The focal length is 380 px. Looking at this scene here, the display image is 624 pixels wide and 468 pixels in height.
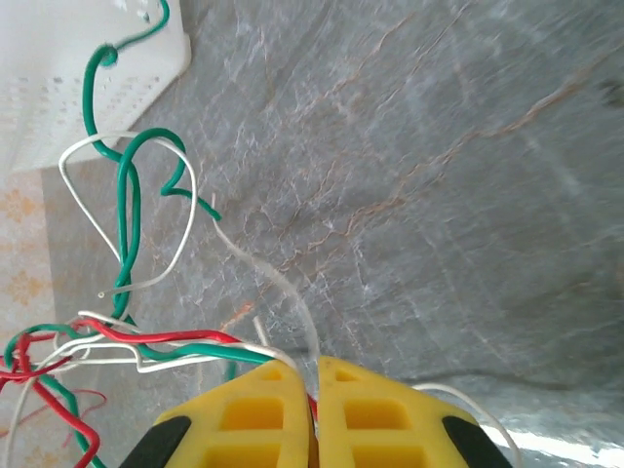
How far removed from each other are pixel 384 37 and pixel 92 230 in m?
0.414

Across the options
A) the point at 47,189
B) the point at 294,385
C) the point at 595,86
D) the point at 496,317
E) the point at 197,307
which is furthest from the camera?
the point at 47,189

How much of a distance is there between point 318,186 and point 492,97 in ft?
0.257

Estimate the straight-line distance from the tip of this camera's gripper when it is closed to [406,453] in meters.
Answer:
0.037

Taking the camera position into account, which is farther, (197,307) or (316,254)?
(197,307)

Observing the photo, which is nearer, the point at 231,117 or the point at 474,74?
the point at 474,74

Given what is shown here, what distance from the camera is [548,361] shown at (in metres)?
0.106

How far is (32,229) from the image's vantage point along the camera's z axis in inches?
26.01

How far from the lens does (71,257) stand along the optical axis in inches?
20.17

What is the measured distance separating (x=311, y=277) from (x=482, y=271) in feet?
0.256

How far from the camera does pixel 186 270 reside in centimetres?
26.5

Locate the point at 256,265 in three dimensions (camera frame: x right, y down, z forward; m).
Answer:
(-0.032, 0.019, 0.205)

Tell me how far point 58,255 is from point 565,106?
26.10 inches

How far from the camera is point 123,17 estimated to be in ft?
0.676

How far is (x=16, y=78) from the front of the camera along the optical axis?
0.671 ft

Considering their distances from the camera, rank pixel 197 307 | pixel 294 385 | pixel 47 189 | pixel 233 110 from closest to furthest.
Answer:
pixel 294 385 < pixel 233 110 < pixel 197 307 < pixel 47 189

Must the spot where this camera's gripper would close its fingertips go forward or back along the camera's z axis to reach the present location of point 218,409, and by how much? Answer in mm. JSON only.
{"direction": "back", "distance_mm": 27}

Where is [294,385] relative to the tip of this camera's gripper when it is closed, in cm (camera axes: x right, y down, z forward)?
(-0.4, -0.5, -1.9)

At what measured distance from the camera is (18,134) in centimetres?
25.9

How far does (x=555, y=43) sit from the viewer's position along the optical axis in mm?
102

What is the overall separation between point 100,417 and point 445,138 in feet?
1.651

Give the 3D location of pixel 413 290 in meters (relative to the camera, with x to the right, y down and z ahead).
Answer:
(0.035, 0.021, 0.137)

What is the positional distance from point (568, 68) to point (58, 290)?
678 millimetres

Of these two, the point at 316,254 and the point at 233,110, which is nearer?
the point at 316,254

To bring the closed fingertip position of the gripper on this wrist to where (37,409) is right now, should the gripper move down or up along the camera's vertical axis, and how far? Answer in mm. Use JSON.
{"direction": "down", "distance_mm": 252}

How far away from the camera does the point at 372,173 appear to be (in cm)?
14.7

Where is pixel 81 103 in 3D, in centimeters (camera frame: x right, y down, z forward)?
(-16.3, -8.8, 26.3)
